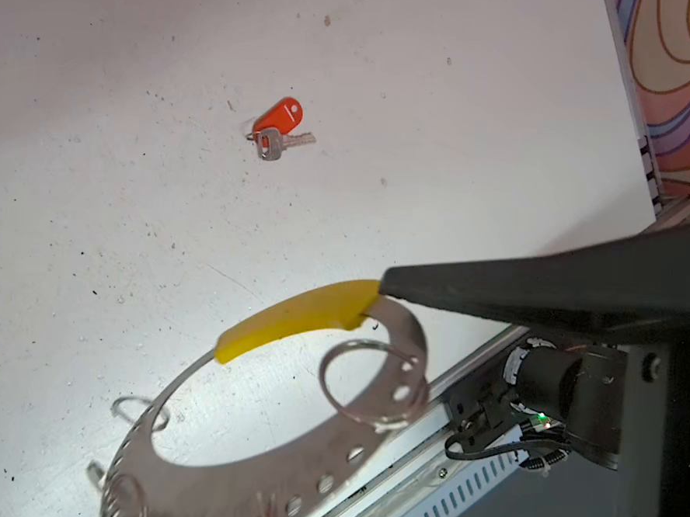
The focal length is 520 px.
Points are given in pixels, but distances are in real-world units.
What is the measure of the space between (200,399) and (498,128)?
37.0cm

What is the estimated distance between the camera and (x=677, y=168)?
0.700m

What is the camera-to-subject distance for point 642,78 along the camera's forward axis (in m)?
0.684

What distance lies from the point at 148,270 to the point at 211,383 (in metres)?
0.101

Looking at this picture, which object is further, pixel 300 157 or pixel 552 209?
pixel 552 209

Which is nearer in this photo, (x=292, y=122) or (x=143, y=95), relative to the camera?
(x=143, y=95)

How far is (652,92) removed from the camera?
0.684 m

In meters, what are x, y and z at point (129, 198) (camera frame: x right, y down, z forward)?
(-0.164, -0.042, 0.374)

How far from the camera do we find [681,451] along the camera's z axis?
5.50 inches

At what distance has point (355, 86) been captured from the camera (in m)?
0.461

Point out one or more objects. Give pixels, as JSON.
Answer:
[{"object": "split ring", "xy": [365, 383]}]

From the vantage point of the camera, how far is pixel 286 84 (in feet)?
1.412

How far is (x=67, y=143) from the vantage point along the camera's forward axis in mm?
351

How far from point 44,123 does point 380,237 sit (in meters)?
0.288

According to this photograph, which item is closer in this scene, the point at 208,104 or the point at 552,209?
the point at 208,104

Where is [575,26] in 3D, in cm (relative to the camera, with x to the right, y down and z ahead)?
(22.7, -22.0, 57.8)

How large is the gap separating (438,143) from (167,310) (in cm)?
28.6

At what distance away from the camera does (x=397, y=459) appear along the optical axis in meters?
0.505
